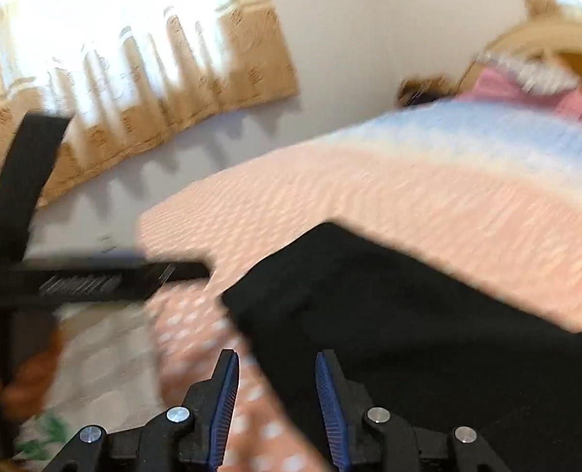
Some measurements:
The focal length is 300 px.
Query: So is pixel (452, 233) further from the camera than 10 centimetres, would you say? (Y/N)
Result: Y
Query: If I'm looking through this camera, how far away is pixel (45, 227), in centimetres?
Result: ~102.2 centimetres
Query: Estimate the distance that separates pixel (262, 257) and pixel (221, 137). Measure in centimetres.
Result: ~125.2 centimetres
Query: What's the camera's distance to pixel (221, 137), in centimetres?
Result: ~138.3 centimetres
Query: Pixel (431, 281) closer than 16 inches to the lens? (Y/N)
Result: Y
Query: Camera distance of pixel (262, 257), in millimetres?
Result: ~282 millimetres
